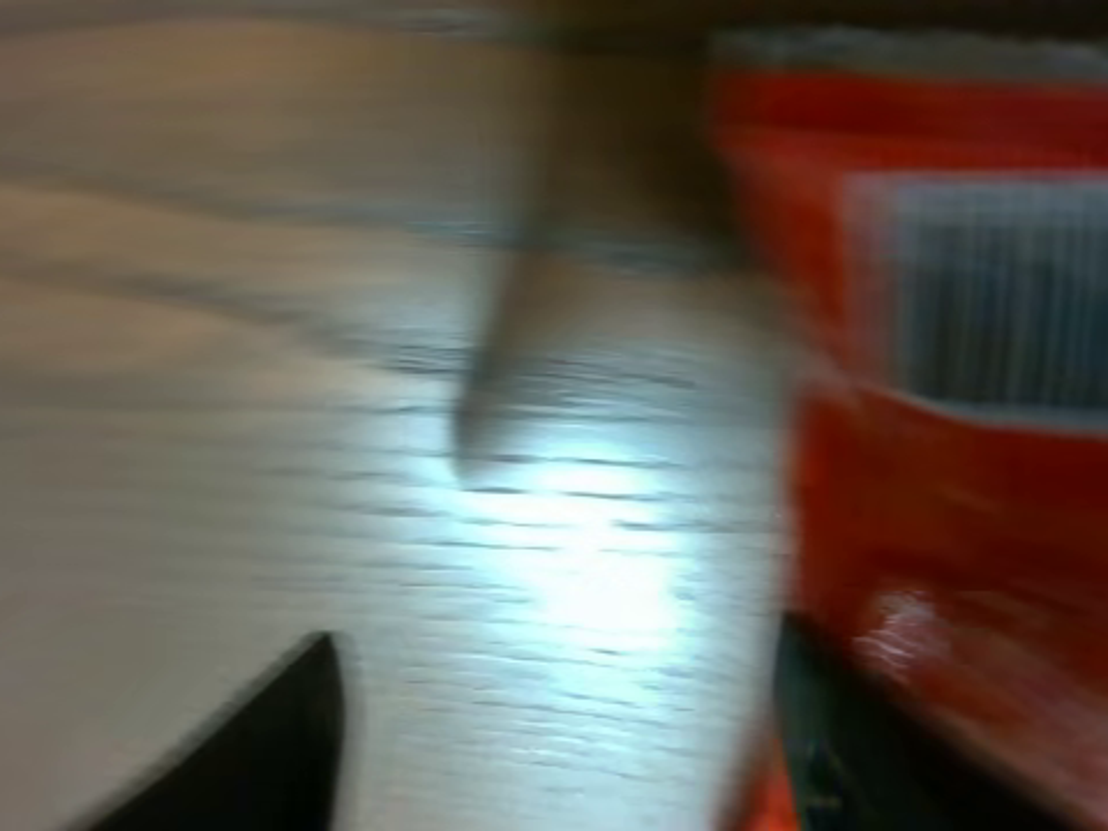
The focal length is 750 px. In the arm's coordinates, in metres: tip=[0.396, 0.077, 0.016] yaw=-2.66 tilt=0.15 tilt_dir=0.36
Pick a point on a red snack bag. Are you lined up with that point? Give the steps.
Red snack bag: pixel (1021, 231)
Where the gripper would land: (566, 558)
Error right in the picture ≈ 0.052 m
Error up in the picture ≈ 0.055 m
Picture right, in the arm's axes = (cos(yaw), sin(yaw)) = (cos(-2.66), sin(-2.66)) = (-0.886, -0.463)
Picture up, in the arm's axes = (-sin(yaw), cos(yaw)) = (0.463, -0.886)
Move = error right × picture right + error up × picture up = 0.052 × (-0.886, -0.463) + 0.055 × (0.463, -0.886) = (-0.021, -0.073) m
Target = tip + move = (0.396, 0.077) + (-0.021, -0.073) = (0.375, 0.004) m
Length of the move = √((-0.021)² + (-0.073)²) = 0.076 m
Lined up (within 0.02 m)? 0.076 ≥ 0.02, so no
